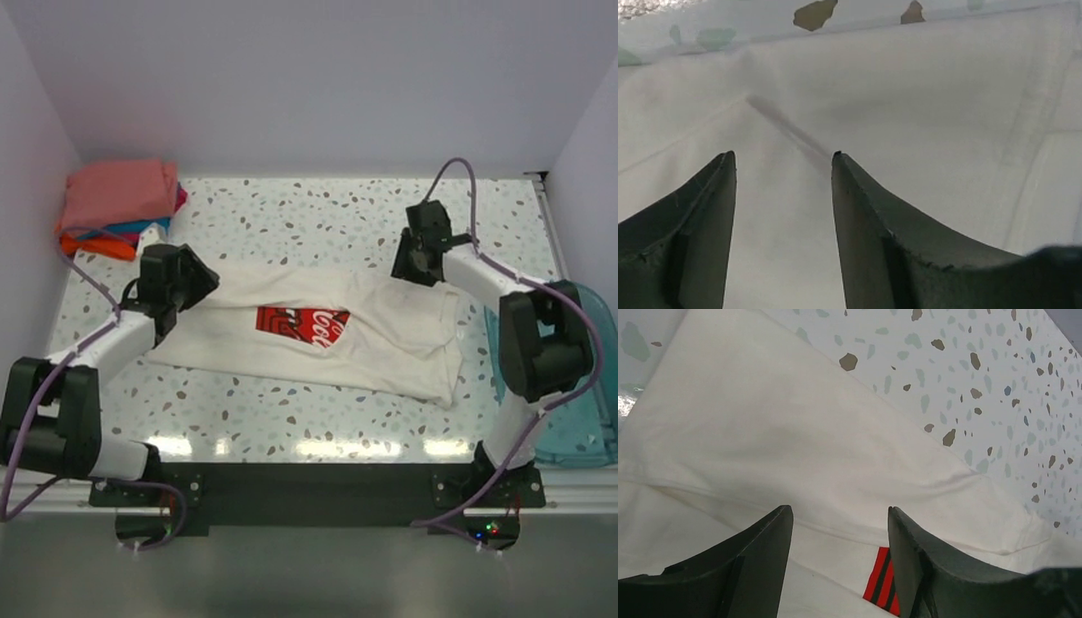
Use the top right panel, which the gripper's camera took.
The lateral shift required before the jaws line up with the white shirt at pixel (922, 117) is 5.9 cm to the right.
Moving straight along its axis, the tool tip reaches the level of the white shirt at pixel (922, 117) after 3.5 cm.
